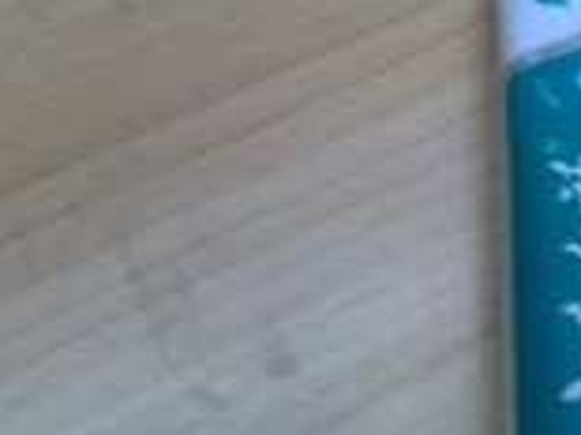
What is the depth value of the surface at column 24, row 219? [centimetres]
17.3 cm
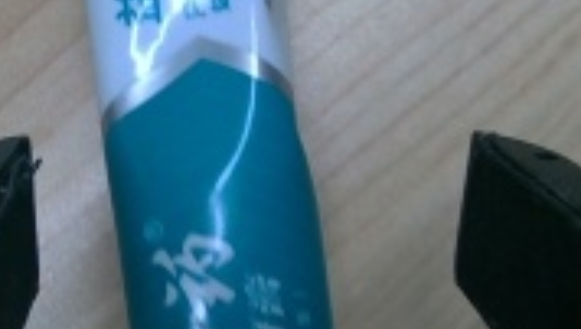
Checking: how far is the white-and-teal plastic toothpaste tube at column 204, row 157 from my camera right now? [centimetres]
11.4 cm
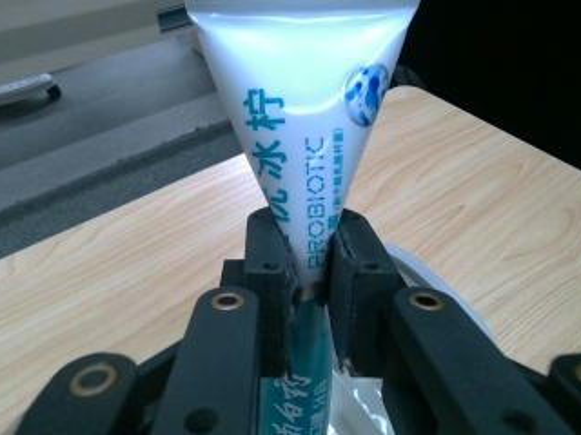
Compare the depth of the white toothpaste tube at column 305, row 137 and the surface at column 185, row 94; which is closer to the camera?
the white toothpaste tube at column 305, row 137
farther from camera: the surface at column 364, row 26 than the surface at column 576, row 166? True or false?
false
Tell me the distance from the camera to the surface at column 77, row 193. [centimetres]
122.7 cm
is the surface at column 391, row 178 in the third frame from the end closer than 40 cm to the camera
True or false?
true
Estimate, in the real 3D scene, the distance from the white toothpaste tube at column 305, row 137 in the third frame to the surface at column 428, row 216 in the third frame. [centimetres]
30.0 cm
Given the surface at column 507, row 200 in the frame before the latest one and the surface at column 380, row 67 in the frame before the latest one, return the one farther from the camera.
the surface at column 380, row 67 in the frame before the latest one
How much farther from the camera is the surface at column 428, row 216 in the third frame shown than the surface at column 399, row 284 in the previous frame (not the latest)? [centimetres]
21.9 cm
